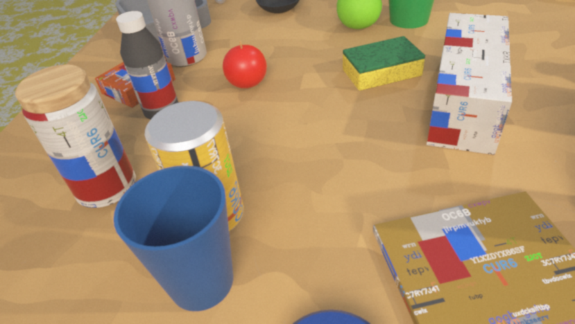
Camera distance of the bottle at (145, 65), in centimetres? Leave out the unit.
52.1
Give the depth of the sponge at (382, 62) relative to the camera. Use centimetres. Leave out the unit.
57.0
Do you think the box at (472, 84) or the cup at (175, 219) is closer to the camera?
cup
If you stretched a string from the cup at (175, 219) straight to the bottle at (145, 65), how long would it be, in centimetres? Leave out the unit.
23.6
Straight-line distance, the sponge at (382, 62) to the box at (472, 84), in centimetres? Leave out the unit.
14.7
